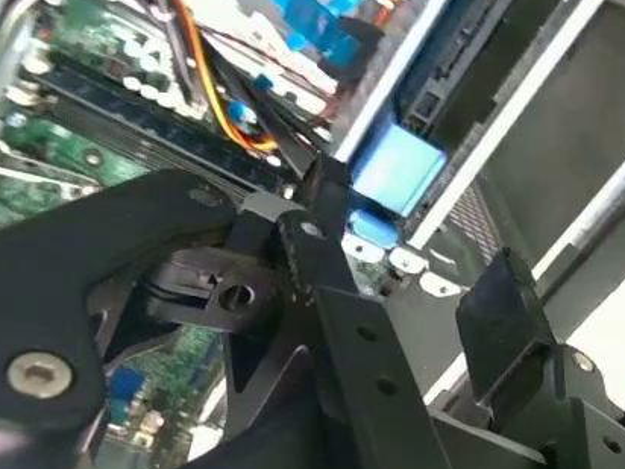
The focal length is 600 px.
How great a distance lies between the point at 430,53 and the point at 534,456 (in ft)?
0.46

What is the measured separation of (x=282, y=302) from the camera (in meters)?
0.10

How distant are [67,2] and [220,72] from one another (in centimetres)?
10.0

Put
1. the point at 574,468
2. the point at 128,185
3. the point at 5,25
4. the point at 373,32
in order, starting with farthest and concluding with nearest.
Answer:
the point at 5,25 → the point at 373,32 → the point at 128,185 → the point at 574,468

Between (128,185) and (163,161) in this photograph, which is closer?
(128,185)

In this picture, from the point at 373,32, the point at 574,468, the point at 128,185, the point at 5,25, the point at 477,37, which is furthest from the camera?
the point at 5,25

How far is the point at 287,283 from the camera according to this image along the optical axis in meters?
0.10

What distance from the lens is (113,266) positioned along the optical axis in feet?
0.27

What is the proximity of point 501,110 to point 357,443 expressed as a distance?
0.497ft

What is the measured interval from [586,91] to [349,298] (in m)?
0.23

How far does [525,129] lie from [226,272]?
264 millimetres

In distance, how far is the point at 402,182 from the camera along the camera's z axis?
0.20 m

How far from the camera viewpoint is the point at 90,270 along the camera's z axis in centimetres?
8.1

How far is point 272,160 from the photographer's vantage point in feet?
1.12

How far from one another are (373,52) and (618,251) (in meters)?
0.13

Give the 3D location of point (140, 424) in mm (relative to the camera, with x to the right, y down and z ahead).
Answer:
(-119, 132, 424)

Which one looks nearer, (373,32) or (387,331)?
(387,331)

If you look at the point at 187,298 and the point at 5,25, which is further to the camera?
the point at 5,25

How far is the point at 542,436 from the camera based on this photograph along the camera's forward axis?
9.4 cm

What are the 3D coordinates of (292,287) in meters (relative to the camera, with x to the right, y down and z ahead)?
(-0.003, 0.009, 0.098)

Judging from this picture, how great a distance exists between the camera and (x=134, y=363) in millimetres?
432

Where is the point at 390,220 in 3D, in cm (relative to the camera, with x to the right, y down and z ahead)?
(2.8, -0.5, 21.1)

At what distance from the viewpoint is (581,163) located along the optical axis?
0.805 ft
